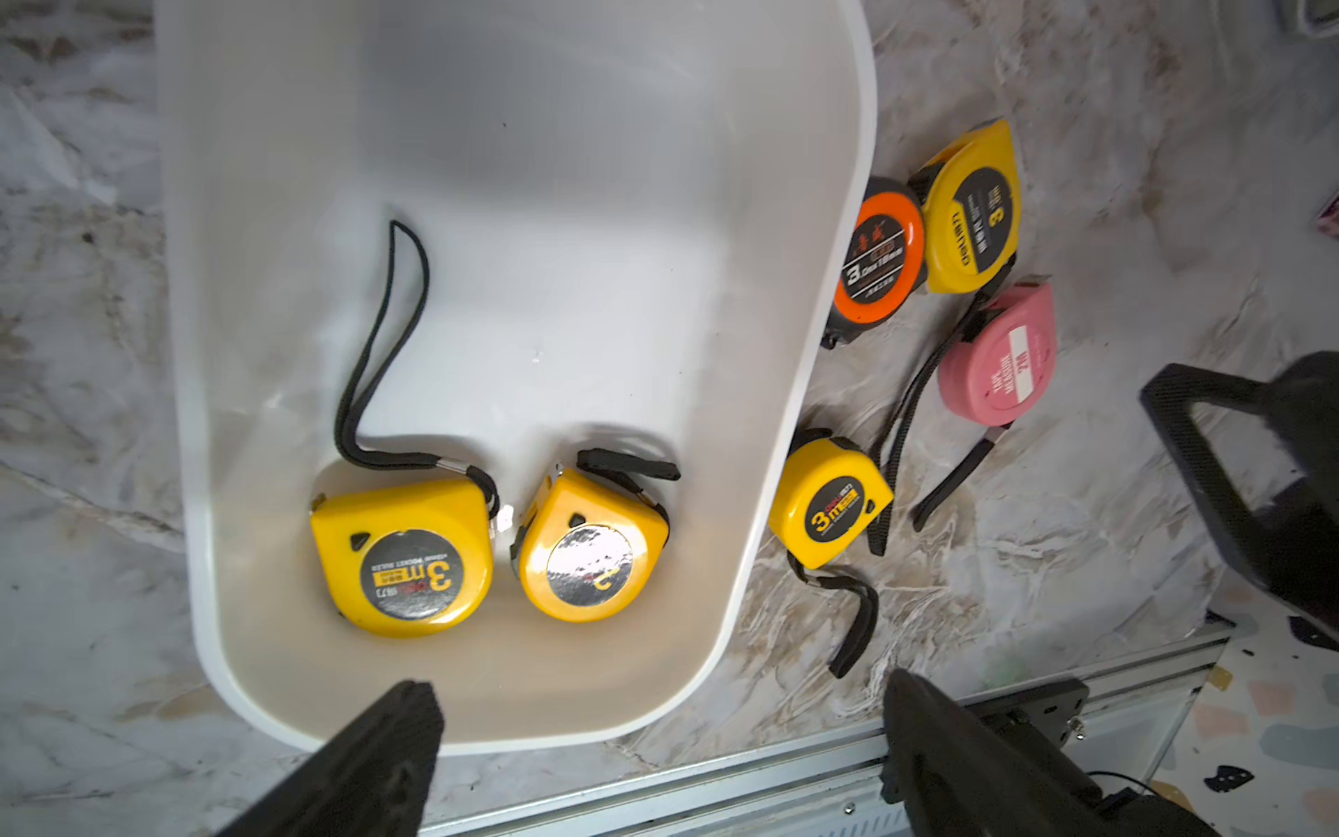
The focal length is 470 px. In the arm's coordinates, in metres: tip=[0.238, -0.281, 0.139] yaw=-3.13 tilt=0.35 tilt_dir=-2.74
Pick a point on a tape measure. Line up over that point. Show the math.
Tape measure: pixel (593, 536)
Spot straight below the gripper: (579, 483)
Gap right in the picture ≈ 0.004 m
Gap up in the picture ≈ -0.021 m
Picture right, in the arm's axes = (cos(yaw), sin(yaw)) = (cos(-3.13), sin(-3.13)) = (-1.000, -0.012)
Picture up, in the arm's axes = (-sin(yaw), cos(yaw)) = (0.012, -1.000)
Move = gap right × picture right + gap up × picture up = 0.004 × (-1.000, -0.012) + (-0.021) × (0.012, -1.000) = (-0.004, 0.021) m
New position = tip + move = (0.238, -0.281) + (-0.004, 0.021) = (0.234, -0.260) m
Length of the move = √((-0.004)² + 0.021²) = 0.021 m
Lined up to begin with (within 0.02 m)? 0.021 ≥ 0.02, so no
